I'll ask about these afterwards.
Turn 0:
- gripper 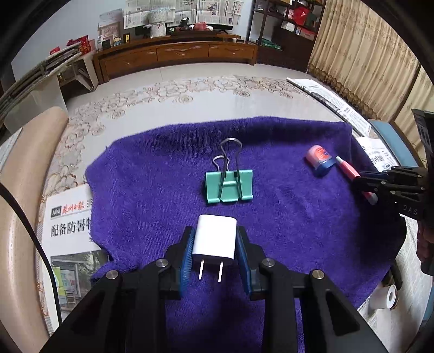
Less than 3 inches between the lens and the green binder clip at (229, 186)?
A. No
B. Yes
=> A
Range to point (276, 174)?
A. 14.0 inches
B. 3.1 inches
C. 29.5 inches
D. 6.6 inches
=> D
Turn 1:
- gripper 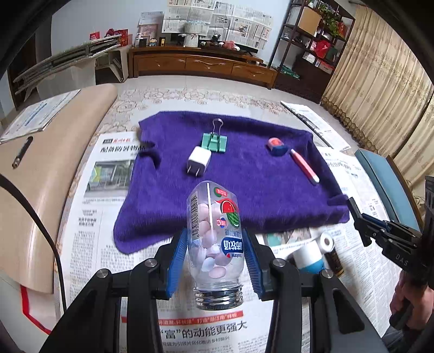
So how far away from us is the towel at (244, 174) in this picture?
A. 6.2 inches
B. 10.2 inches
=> B
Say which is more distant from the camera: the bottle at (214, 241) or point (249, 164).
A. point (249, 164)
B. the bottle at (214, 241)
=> A
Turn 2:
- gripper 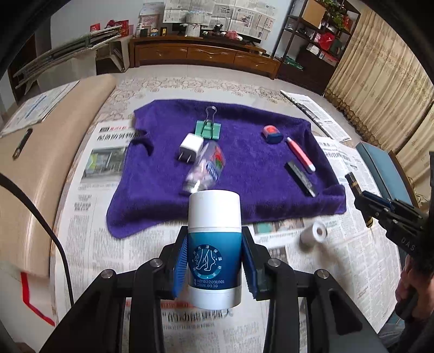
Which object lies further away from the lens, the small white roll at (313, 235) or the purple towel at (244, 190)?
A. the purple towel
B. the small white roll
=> A
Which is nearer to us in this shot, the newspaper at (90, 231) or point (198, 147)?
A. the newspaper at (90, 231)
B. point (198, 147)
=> A
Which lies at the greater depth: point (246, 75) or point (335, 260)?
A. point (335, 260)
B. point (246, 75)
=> B
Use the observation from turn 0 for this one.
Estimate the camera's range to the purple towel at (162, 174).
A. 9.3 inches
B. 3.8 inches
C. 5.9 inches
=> C
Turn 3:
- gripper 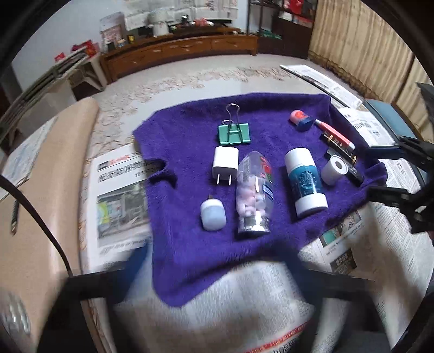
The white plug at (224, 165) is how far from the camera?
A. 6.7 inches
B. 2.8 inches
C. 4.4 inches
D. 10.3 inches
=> A
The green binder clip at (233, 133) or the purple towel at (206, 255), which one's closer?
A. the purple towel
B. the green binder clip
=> A
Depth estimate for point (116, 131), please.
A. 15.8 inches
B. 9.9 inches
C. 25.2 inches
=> B
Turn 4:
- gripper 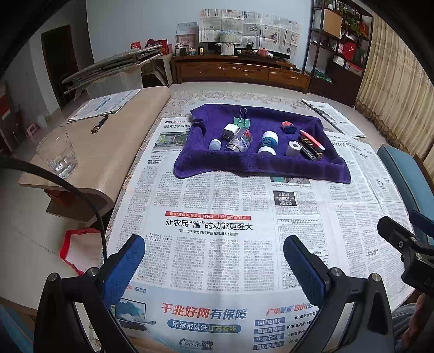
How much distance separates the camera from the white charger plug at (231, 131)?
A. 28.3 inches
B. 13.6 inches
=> B
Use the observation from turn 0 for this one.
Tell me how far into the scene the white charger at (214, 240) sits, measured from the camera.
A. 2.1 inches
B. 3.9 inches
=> B
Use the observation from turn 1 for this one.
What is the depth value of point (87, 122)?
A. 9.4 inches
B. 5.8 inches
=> A
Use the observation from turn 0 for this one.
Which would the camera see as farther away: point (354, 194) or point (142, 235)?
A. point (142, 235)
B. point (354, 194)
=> B
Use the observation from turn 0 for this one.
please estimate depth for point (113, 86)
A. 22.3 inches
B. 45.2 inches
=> B
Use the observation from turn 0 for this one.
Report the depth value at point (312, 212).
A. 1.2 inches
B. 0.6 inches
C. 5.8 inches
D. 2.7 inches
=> C
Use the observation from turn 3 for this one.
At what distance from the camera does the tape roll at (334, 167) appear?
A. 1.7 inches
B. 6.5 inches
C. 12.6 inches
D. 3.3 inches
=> B
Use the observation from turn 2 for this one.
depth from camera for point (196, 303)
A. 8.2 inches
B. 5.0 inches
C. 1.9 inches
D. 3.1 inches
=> D
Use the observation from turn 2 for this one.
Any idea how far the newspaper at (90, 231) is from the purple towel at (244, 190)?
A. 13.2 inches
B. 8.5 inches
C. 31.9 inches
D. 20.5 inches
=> B
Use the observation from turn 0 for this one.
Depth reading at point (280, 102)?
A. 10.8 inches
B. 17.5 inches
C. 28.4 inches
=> A
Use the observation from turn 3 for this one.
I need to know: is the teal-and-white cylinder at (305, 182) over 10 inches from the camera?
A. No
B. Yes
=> A
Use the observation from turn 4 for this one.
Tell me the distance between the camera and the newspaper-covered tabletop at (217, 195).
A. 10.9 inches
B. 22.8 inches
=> A
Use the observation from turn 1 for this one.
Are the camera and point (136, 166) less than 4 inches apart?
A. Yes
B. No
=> B
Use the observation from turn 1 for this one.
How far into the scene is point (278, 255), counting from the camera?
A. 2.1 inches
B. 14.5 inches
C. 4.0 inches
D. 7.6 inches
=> D
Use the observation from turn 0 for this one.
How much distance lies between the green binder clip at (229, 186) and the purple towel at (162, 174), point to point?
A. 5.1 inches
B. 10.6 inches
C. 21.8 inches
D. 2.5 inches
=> D
